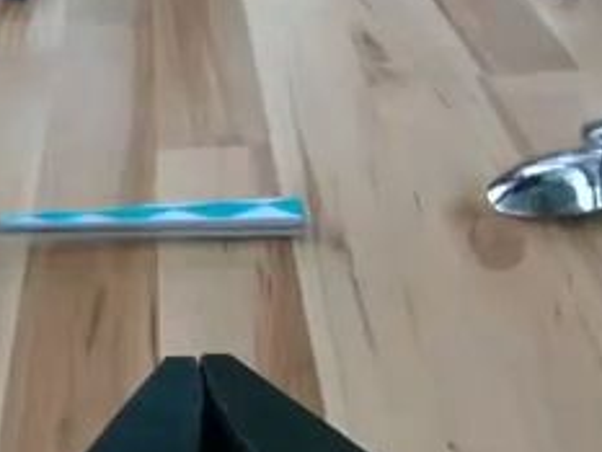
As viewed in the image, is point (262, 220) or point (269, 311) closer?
point (269, 311)

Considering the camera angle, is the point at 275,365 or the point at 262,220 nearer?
the point at 275,365

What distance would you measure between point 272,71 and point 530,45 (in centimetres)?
11.3

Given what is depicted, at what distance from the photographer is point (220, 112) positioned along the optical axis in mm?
340

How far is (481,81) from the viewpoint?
0.37 m

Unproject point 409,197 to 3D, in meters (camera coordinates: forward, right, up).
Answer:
(0.305, 0.036, 0.010)

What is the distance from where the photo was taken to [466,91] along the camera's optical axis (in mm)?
360

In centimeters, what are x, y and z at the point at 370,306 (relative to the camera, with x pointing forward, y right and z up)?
(26.2, 2.0, -2.4)

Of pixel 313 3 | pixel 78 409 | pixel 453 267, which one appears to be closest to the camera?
pixel 78 409

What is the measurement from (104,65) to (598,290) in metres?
0.22

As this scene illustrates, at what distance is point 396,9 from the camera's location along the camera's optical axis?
0.41 m

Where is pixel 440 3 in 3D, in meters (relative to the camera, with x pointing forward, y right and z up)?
(0.419, 0.063, 0.105)

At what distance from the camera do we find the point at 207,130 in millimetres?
330

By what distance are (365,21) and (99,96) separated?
13.2 centimetres

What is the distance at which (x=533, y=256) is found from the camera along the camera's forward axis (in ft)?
0.94

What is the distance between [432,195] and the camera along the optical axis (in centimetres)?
30.6

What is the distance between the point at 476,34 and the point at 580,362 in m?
0.19

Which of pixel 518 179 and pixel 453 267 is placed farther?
pixel 518 179

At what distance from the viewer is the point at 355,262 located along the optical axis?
0.28 m

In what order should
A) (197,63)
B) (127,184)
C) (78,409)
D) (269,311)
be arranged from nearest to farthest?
(78,409) → (269,311) → (127,184) → (197,63)

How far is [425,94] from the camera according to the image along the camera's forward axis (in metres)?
0.36

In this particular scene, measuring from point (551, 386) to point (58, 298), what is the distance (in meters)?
0.14

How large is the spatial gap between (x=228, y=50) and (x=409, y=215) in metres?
0.13
